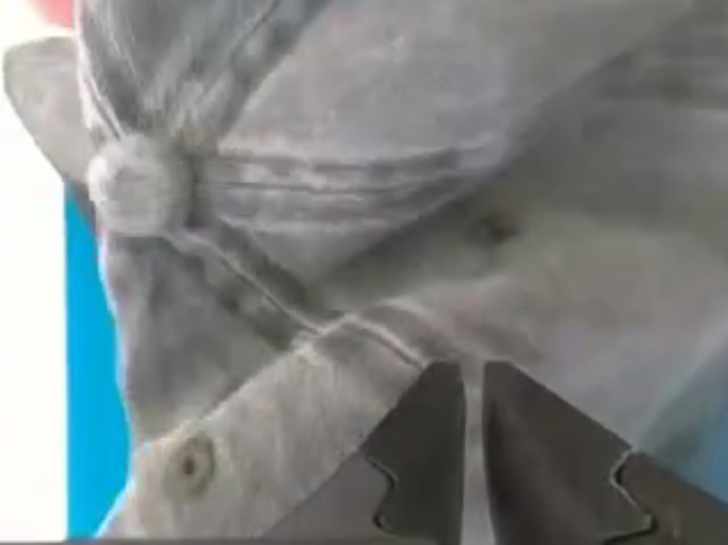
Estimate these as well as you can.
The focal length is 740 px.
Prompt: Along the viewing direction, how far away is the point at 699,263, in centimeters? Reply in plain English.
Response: The camera sees the point at 699,263 at a depth of 12.9 centimeters.

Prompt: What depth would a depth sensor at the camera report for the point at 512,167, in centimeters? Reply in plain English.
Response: From where the picture was taken, the point at 512,167 is about 12.1 centimeters away.

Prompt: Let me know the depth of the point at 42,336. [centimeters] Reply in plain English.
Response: The distance from the camera to the point at 42,336 is 29.9 centimeters.

